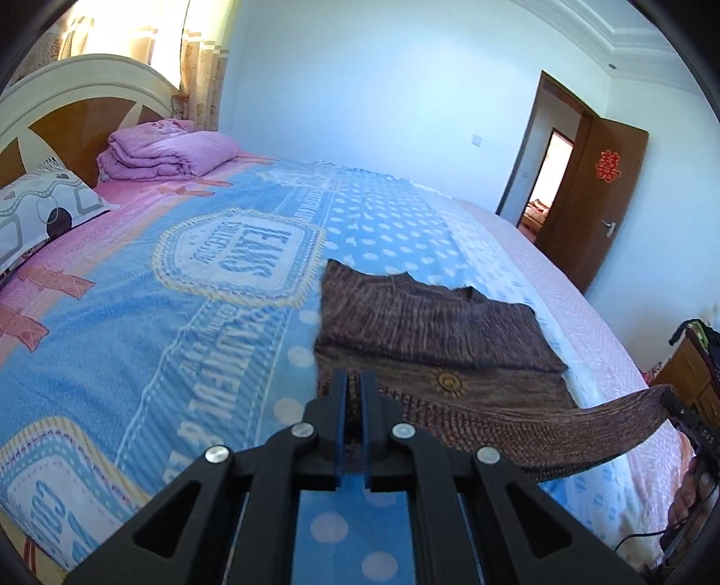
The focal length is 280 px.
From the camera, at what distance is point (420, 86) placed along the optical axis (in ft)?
5.434

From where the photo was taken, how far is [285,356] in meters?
0.306

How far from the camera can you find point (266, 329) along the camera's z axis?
331mm

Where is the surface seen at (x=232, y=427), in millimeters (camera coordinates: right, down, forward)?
(-110, 112, 222)

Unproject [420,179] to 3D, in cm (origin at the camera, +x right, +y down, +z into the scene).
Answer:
(59.5, -110.3, 215.5)

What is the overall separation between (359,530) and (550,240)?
3.251 metres

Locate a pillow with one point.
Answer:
(41, 212)

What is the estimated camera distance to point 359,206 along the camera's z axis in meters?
0.792

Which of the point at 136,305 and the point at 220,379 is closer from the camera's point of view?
the point at 220,379

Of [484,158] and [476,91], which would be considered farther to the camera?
[484,158]

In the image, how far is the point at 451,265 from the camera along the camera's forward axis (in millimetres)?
607

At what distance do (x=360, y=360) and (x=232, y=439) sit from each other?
17.6 centimetres

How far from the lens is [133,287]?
314 millimetres

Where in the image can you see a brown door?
[590, 194]

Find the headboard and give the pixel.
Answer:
(68,90)

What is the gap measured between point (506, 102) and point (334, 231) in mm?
2388

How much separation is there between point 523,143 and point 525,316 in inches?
94.72

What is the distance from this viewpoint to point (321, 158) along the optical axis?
2.059 metres

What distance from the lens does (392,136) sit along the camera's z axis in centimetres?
194.2

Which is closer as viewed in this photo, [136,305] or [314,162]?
[136,305]

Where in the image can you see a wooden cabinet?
(689, 374)

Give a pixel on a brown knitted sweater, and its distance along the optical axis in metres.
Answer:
[428, 320], 0.414 metres

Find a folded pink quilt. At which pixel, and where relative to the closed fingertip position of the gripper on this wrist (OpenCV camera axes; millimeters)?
[167,153], offset (-637, -564, 553)
